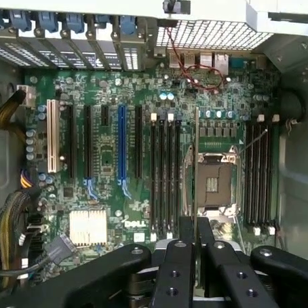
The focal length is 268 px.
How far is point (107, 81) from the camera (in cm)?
33.0
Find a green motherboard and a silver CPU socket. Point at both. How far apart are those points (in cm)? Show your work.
Green motherboard: at (158, 152), depth ≈ 33.9 cm
Silver CPU socket: at (214, 182), depth ≈ 35.3 cm
Difference across the image ≈ 8.3 cm
Depth difference = 35.3 - 33.9 = 1.4 cm
Total distance = √(difference across the image² + depth difference²) = √(8.3² + 1.4²) = 8.4 cm
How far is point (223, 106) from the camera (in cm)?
34.7
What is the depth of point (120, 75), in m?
0.331
